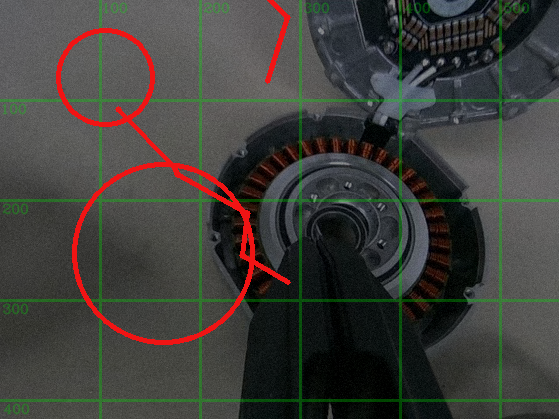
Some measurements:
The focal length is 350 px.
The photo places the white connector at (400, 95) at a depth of five inches.
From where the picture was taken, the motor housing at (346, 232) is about five inches away.
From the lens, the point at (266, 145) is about five inches away.
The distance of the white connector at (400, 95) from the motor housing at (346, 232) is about two inches.
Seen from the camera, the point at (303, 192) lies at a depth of five inches.
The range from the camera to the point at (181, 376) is five inches.
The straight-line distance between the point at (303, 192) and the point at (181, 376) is three inches.
